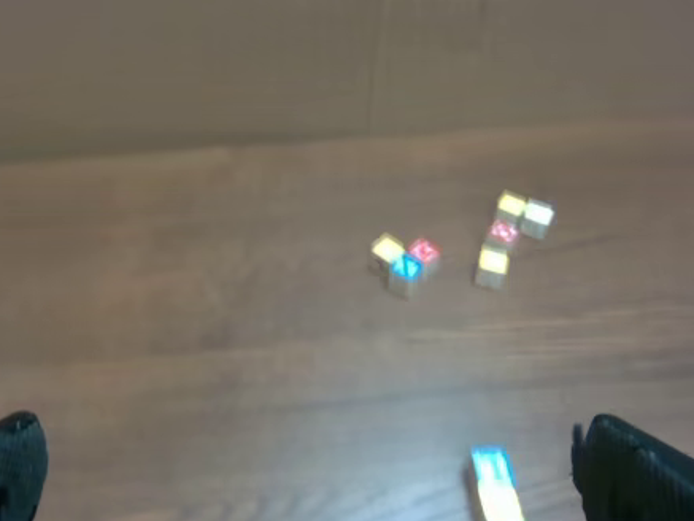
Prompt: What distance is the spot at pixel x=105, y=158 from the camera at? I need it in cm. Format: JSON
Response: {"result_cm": 75.8}

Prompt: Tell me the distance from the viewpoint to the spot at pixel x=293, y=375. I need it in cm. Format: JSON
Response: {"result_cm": 54.1}

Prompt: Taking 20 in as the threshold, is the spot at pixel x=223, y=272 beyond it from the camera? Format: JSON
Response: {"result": true}

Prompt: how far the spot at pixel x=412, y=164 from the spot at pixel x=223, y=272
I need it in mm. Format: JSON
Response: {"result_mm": 331}

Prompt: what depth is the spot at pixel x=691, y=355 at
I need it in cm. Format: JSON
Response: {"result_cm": 58.5}

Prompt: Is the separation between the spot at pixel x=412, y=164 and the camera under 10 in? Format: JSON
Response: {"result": false}

